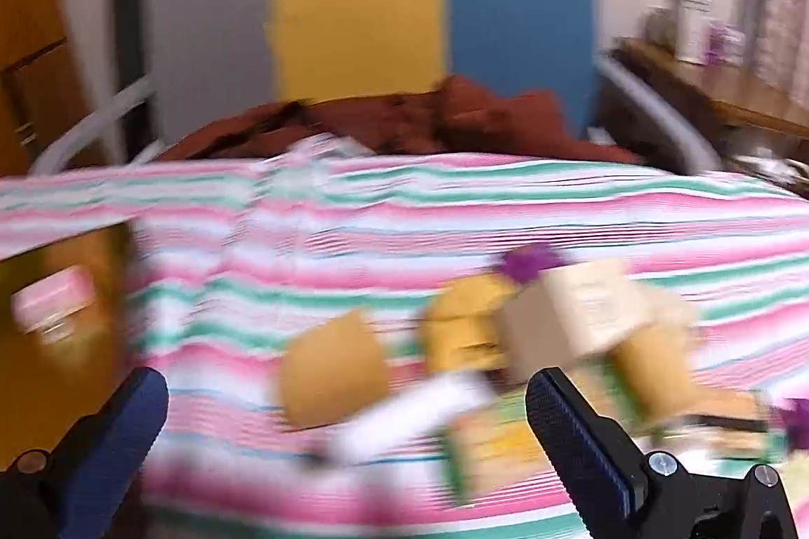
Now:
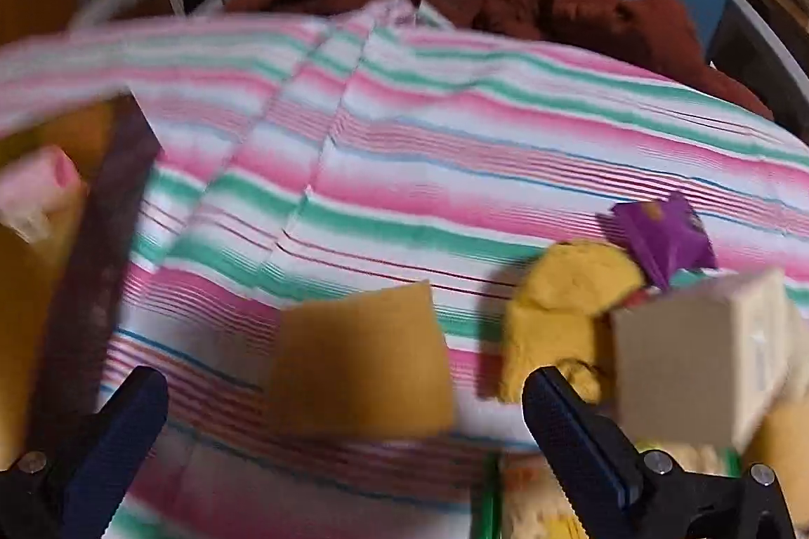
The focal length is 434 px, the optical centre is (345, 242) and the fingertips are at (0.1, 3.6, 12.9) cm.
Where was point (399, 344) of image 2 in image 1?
[359, 357]
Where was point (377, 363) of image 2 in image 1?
[347, 371]
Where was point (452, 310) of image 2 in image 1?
[392, 342]
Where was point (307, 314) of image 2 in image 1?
[294, 355]
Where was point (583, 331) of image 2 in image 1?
[475, 326]
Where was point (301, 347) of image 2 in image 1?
[298, 368]
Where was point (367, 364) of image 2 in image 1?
[341, 373]
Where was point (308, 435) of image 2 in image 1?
[309, 429]
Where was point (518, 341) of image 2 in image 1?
[435, 342]
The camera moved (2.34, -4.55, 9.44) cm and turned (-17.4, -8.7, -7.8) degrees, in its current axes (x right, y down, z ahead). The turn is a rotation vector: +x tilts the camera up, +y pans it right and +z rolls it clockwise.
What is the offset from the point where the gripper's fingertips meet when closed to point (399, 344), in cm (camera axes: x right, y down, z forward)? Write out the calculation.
Match in image 1: (359, 357)
Lens distortion: small
With the camera's turn undone = (359, 357) rotated by (17.4, 8.7, 7.8) degrees = (418, 229)
Disparity in y = 229 - 344 = -115 px
Pixels from centre = 229 - 242 = -13 px
Depth = (focal length * move down - pixels from centre * move ahead) / disparity = (434 * (-4.55) - (-13) * 9.44) / (-115) = (-1974.7 - (-122.72)) / (-115) = -1851.98 / (-115) = 16.1 cm
Right of the camera ≈ 2.1 cm
Down from the camera ≈ 3.9 cm
Offset = (right, down, depth) - fingertips = (2.1, 3.9, 16.1) - (0.1, 3.6, 12.9) = (2.0, 0.3, 3.2) cm
Between the fingers? no
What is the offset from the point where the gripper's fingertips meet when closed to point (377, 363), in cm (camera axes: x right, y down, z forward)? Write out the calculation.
Match in image 1: (347, 371)
Lens distortion: small
With the camera's turn undone = (347, 371) rotated by (17.4, 8.7, 7.8) degrees = (404, 240)
Disparity in y = 240 - 363 = -123 px
Pixels from centre = 240 - 242 = -2 px
Depth = (focal length * move down - pixels from centre * move ahead) / disparity = (434 * (-4.55) - (-2) * 9.44) / (-123) = (-1974.7 - (-18.88)) / (-123) = -1955.82 / (-123) = 15.9 cm
Right of the camera ≈ 1.2 cm
Down from the camera ≈ 4.6 cm
Offset = (right, down, depth) - fingertips = (1.2, 4.6, 15.9) - (0.1, 3.6, 12.9) = (1.1, 1.0, 3.0) cm
Between the fingers? no
